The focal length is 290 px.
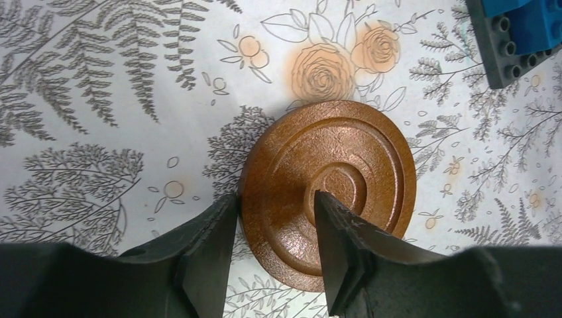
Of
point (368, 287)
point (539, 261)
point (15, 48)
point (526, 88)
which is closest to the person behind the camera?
point (539, 261)

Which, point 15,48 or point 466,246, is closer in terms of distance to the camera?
point 15,48

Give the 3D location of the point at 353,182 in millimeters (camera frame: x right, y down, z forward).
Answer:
(41, 12, 163)

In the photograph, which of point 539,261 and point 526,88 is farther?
point 526,88

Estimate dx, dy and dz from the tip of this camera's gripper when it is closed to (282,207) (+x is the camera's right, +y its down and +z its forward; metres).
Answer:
(0.002, 0.005, 0.000)

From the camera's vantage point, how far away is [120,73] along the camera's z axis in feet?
0.420

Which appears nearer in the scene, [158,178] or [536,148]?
[158,178]

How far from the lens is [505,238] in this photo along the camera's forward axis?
0.741 ft

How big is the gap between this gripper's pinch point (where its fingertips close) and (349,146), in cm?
4.8

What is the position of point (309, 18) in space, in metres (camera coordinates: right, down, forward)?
(0.015, -0.077, 0.151)

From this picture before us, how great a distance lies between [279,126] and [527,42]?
0.561ft

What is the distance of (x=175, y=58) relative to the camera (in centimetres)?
13.4

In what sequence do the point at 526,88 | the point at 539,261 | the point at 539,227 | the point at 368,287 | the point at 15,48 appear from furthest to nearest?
1. the point at 539,227
2. the point at 526,88
3. the point at 15,48
4. the point at 368,287
5. the point at 539,261

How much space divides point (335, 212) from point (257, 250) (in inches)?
2.26

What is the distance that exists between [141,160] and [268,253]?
7.9cm

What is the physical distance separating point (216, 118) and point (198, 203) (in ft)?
0.146

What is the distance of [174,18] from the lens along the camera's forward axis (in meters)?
0.132

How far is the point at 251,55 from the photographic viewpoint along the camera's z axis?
14.5 cm

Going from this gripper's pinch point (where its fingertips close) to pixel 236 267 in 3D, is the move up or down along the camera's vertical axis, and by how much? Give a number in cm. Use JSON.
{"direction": "down", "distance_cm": 4.0}

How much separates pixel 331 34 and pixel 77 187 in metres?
0.149

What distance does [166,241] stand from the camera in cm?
7.9

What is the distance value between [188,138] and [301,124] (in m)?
0.057

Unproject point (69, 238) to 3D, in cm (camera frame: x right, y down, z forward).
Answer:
(-9.9, 3.6, 13.1)

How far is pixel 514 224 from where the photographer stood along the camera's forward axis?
0.227m

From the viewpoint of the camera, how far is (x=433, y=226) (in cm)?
20.0

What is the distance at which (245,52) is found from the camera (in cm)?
14.3

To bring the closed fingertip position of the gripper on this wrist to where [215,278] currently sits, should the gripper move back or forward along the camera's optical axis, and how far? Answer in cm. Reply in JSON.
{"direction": "back", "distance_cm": 5.7}
